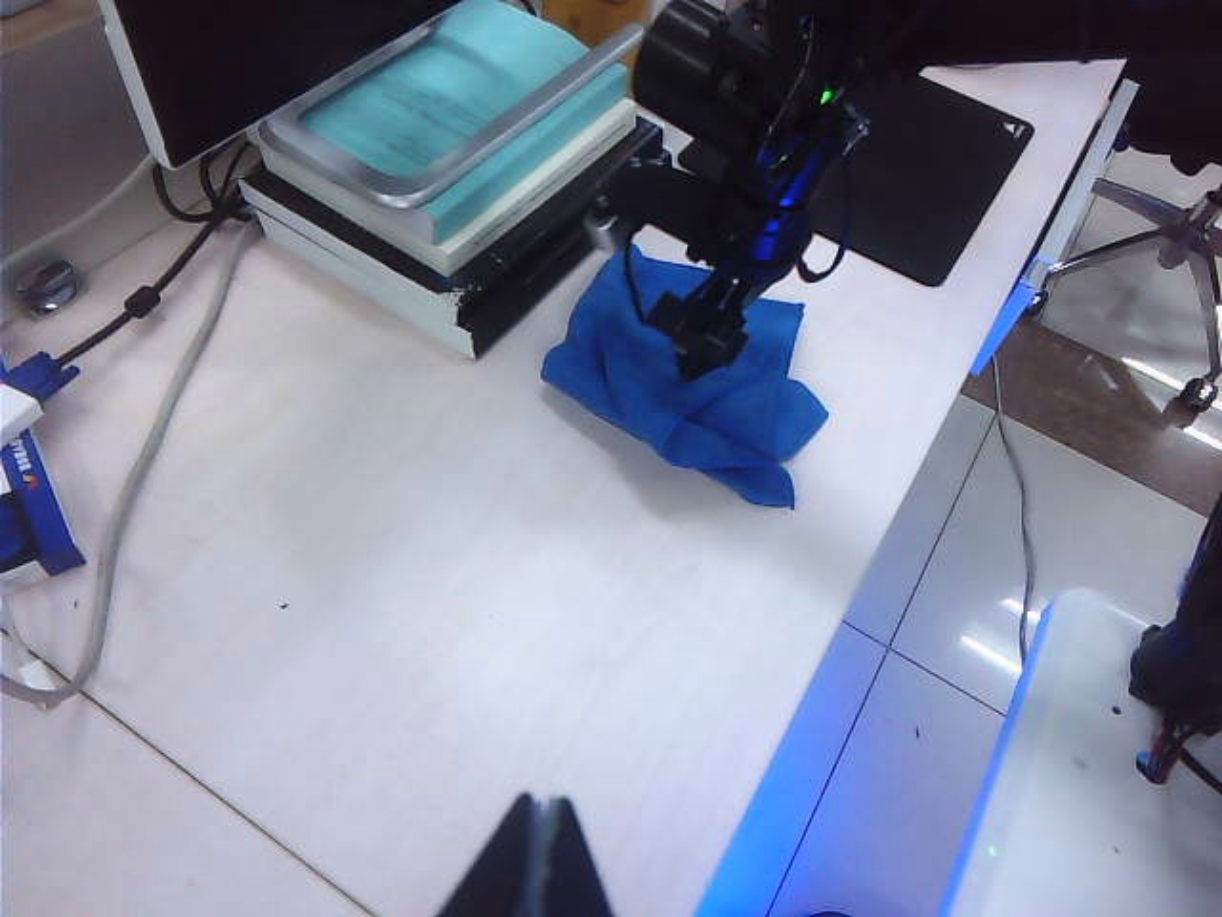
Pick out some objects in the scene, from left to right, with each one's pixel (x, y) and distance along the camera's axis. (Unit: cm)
- blue and white box: [37, 543]; 50.8 cm
- round metal object: [46, 289]; 62.3 cm
- black computer monitor: [197, 75]; 46.0 cm
- blue cloth: [736, 425]; 59.1 cm
- black mouse pad: [932, 161]; 85.8 cm

